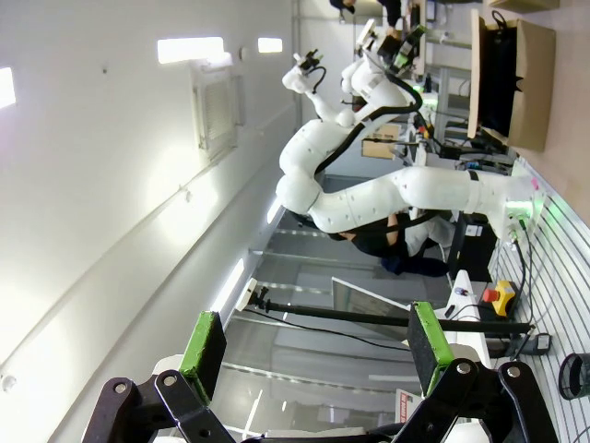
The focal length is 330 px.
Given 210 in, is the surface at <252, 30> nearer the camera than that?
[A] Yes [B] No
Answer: A
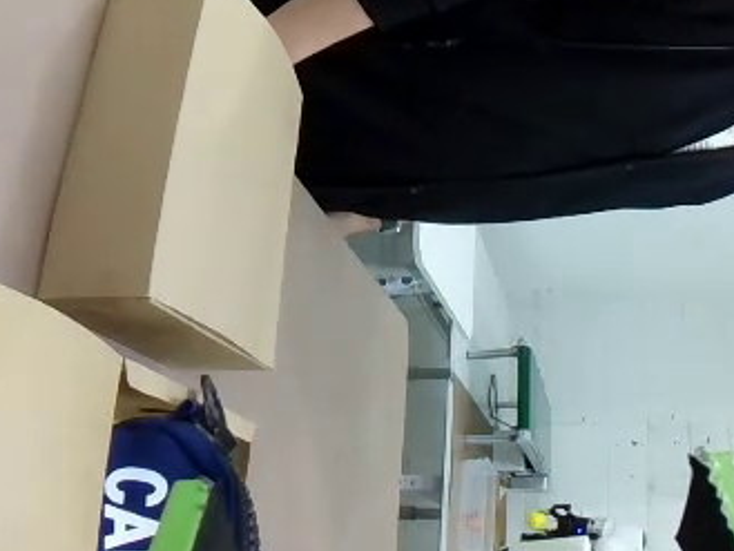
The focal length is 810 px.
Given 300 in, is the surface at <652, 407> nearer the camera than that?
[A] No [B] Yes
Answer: B
